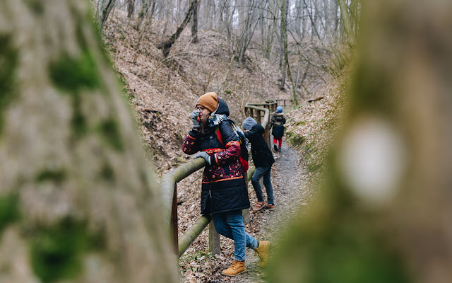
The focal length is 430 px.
the dark blue winter coat at (220, 169) z distance from camera (m) = 3.80
sensor-to-person in dark coat at (222, 178) distance (m) = 3.81
the backpack at (242, 143) / the surface at (429, 191) distance (m) = 2.93
lens-to-backpack at (242, 143) distance (m) = 4.14
camera depth of the surface at (357, 173) (m) = 1.29
range to the surface at (395, 141) (m) = 1.27
